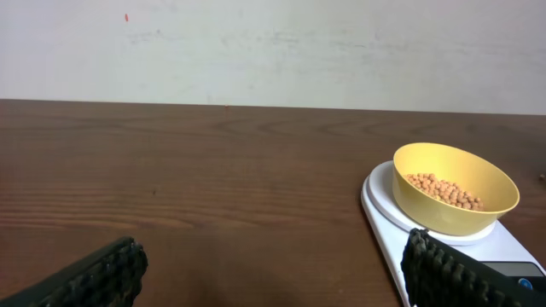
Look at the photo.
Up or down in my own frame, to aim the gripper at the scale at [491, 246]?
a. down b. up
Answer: a
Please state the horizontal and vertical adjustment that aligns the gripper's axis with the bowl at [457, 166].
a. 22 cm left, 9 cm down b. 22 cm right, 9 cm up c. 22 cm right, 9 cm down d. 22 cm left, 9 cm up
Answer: c
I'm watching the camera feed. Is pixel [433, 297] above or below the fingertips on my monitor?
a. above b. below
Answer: b
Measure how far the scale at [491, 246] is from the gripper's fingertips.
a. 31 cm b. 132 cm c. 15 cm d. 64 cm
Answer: a
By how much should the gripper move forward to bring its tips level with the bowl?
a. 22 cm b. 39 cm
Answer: a
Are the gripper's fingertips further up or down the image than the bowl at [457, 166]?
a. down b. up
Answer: a
